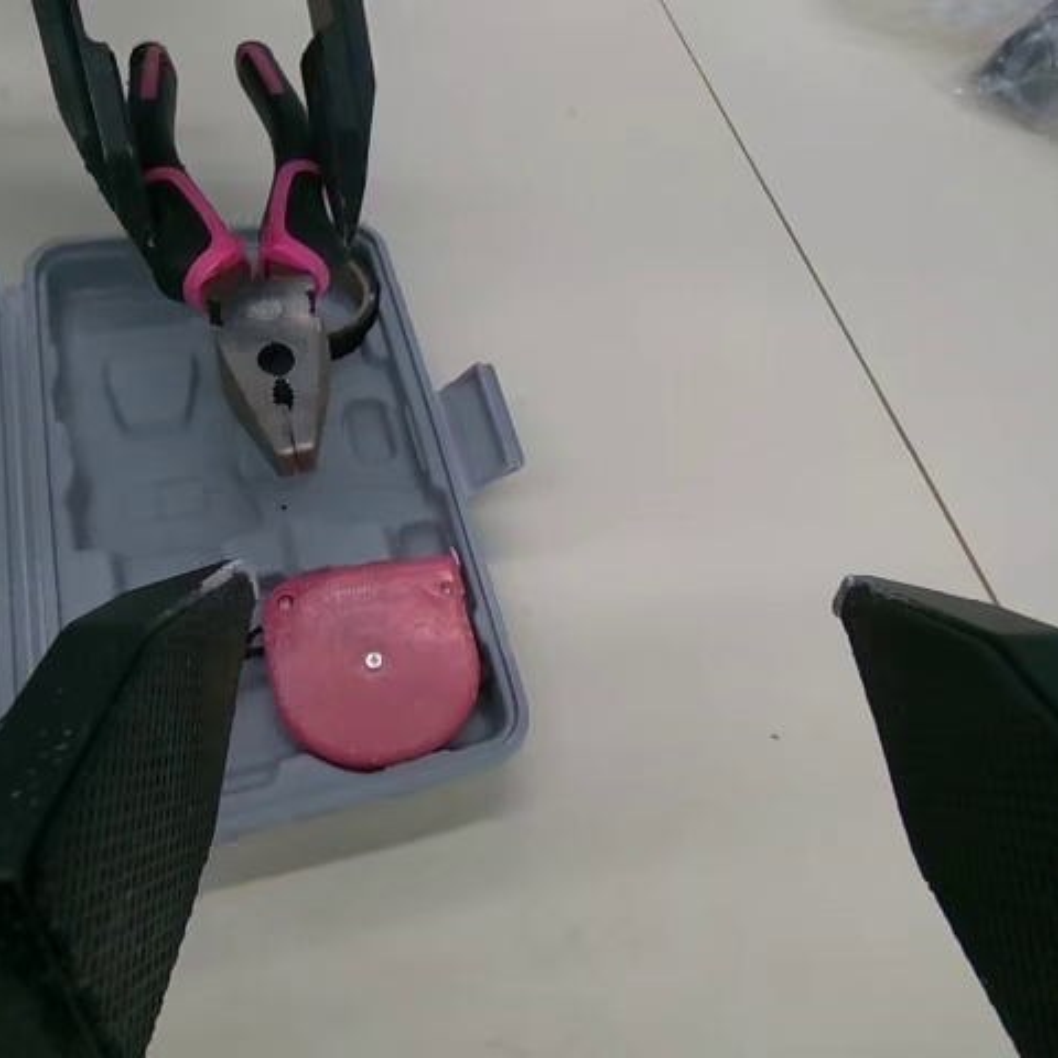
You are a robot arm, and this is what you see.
Q1. The red D-shaped plastic tape measure: how wide in centimeters?
A1. 5.4 cm

Q2. In this picture, how far from the camera is the red D-shaped plastic tape measure in centimeters?
A2. 23.1 cm

